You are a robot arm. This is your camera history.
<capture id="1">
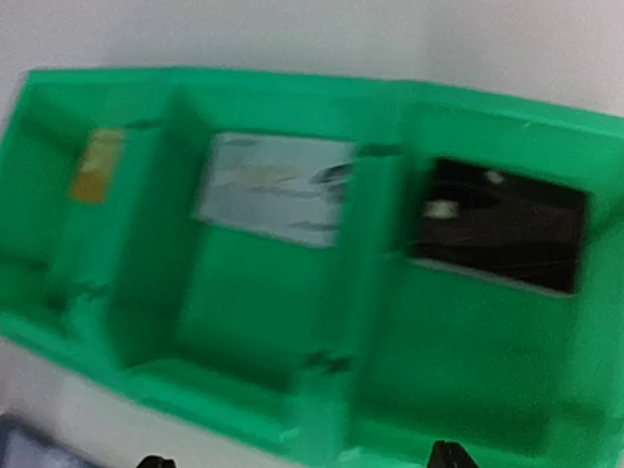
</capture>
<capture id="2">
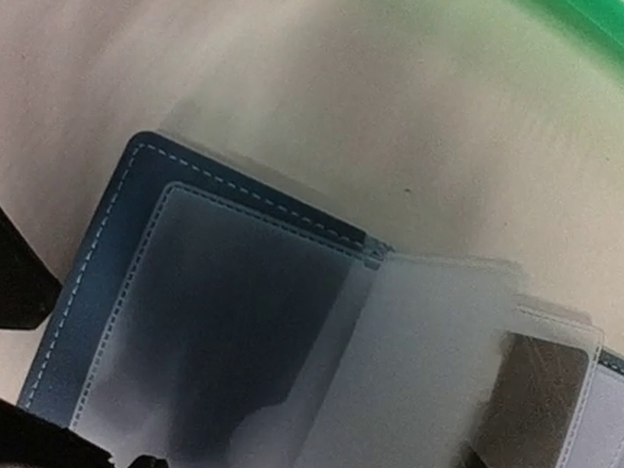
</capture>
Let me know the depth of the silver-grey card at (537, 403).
104 mm

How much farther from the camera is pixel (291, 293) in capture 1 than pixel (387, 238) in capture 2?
155 mm

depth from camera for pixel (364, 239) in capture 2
109 mm

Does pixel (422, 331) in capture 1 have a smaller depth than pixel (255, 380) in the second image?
no

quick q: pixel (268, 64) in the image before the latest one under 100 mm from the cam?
no

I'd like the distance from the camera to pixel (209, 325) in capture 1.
274 mm

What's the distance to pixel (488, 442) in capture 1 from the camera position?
223 mm

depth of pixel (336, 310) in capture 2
105 mm

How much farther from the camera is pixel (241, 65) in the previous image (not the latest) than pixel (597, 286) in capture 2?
206 mm

